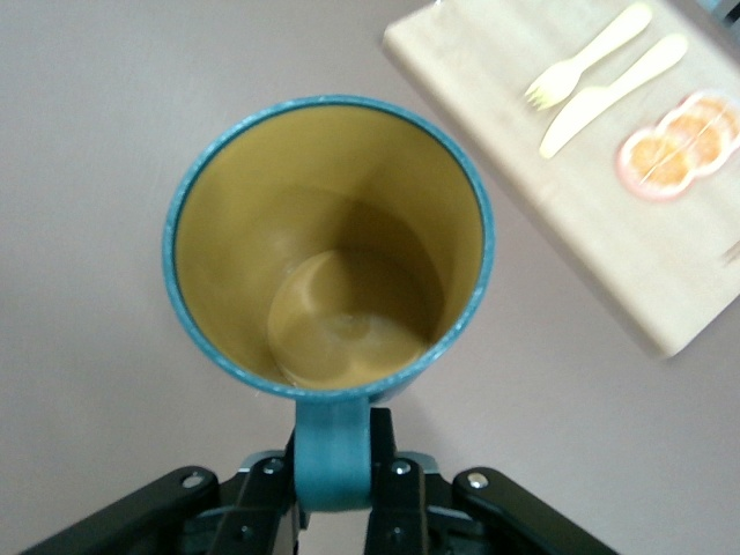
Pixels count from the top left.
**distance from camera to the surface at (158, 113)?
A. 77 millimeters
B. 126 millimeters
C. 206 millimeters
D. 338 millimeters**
D

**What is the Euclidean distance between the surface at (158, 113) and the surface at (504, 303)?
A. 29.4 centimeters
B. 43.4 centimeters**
A

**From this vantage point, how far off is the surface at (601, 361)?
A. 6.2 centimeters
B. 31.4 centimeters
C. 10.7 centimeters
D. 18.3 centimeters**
B

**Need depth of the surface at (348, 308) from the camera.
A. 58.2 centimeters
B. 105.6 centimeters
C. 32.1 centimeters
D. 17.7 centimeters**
D

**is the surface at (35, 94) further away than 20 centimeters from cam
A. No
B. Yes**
B

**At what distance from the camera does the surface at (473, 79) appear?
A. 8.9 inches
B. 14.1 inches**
B

